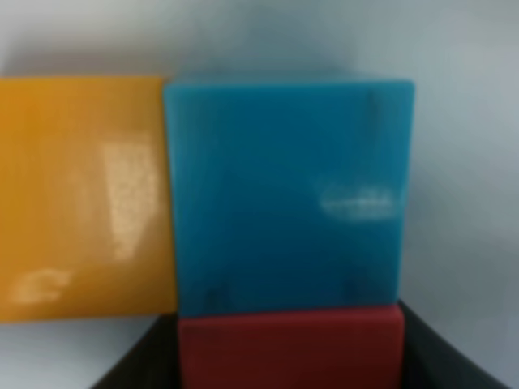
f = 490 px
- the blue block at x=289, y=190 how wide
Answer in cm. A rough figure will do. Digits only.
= 4
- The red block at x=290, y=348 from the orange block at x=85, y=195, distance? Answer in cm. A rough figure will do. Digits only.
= 5
